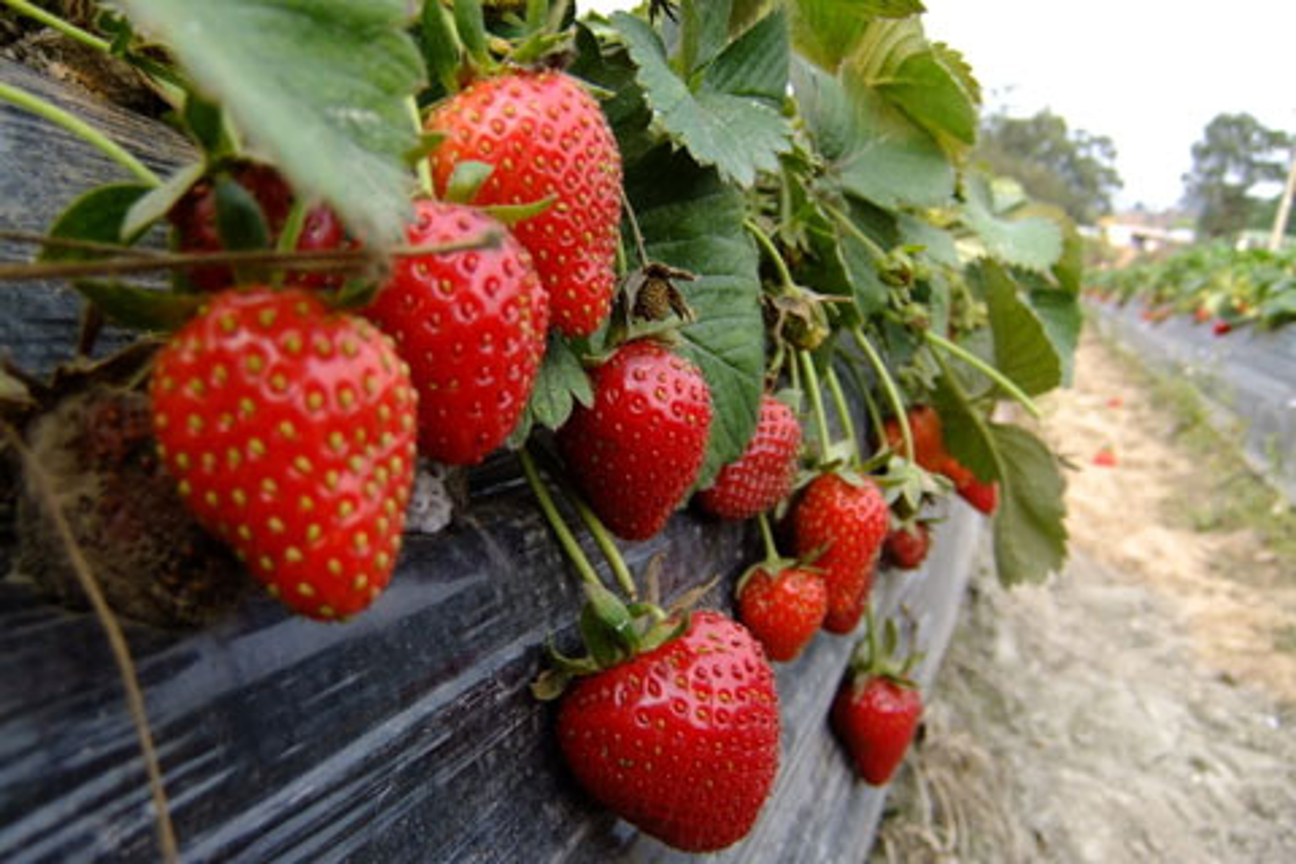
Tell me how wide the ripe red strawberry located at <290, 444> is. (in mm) Approximately 37 mm.
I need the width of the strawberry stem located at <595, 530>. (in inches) Something like 0.1 in.
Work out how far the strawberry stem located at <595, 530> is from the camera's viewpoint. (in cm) Its depth is about 20.8 cm.
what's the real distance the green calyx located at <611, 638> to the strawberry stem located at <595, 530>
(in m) I get 0.018 m.
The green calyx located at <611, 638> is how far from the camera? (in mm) Its depth is about 203 mm.
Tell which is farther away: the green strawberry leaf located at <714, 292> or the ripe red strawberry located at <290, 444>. Farther: the green strawberry leaf
